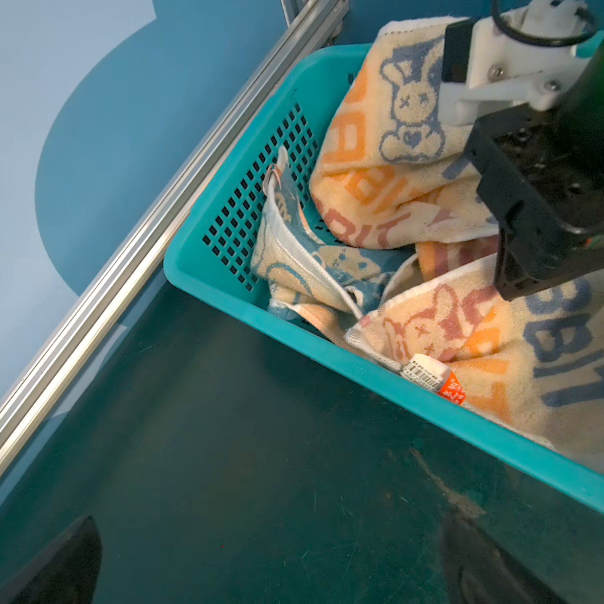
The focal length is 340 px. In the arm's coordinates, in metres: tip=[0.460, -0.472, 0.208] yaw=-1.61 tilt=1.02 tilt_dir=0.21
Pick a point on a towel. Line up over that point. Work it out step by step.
Towel: at (394, 181)
Going straight down, the gripper lands at: (360, 510)
Gap right in the image ≈ 0.073 m
Gap up in the image ≈ 0.243 m
Image right, in the arm's axes = (cos(yaw), sin(yaw)) = (cos(-1.61), sin(-1.61)) = (-0.039, -0.999)
Image up, in the arm's axes = (-sin(yaw), cos(yaw)) = (0.999, -0.039)
Move = gap right · image right + gap up · image up = 0.073 · (-0.039, -0.999) + 0.243 · (0.999, -0.039) = (0.240, -0.082) m
New position = tip + move = (0.460, -0.472) + (0.240, -0.082) = (0.700, -0.554) m
Distance to move = √(0.240² + (-0.082)²) = 0.254 m
Already lined up (within 0.02 m)? 0.254 ≥ 0.02, so no
